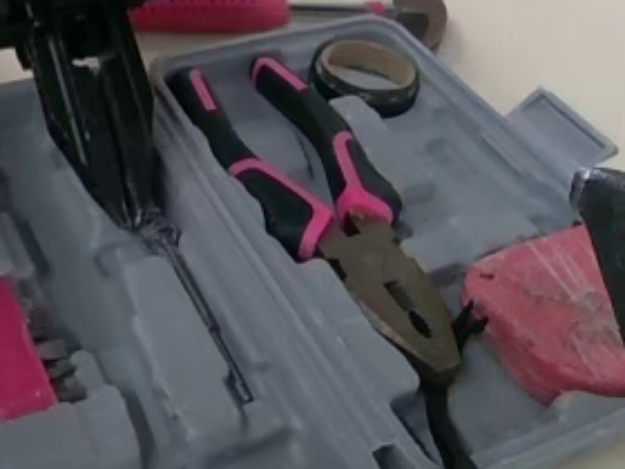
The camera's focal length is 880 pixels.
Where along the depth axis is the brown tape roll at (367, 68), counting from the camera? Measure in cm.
Maybe 37.2 centimeters.
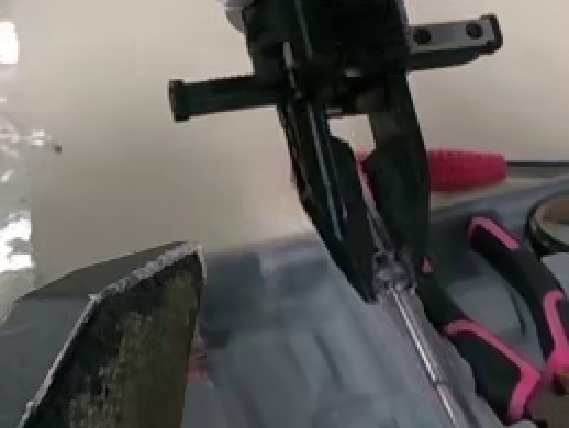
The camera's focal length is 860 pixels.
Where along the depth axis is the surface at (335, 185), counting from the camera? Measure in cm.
Maybe 27.7 centimeters.
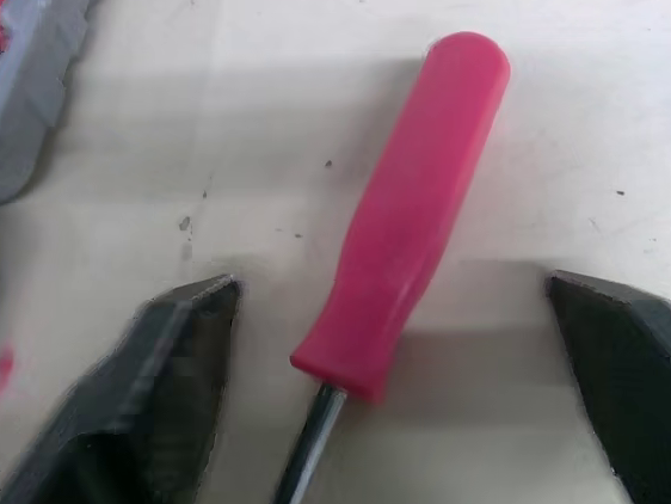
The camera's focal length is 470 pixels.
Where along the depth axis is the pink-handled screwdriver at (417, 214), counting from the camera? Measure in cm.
Maybe 9.0 centimeters.
